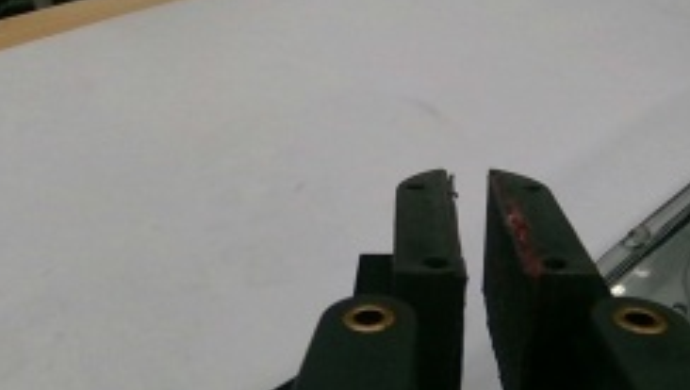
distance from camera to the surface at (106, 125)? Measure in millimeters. 264mm.
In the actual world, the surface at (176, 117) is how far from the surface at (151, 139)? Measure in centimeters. 1.6cm.
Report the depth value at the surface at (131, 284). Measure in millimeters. 200mm.
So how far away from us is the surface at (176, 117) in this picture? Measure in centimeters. 26.5cm.
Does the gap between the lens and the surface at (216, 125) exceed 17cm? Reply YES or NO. YES.
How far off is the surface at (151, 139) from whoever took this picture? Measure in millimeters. 255mm.
